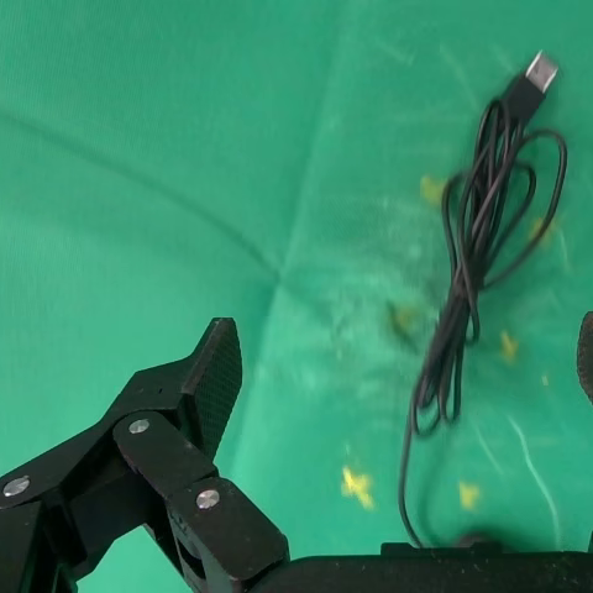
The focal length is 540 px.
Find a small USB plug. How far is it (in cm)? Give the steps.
Position in the image: (525, 93)
Edge pixels: (511, 115), (547, 58)
Apparent size = √((547 - 511)² + (115 - 58)²) = 67 px
Actual size ≈ 3.1 cm
Depth = focal length · actual size / apparent size = 540 · 3.1 / 67 = 25.0 cm
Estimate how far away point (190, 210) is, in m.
0.23
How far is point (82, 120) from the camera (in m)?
0.22
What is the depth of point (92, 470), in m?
0.10
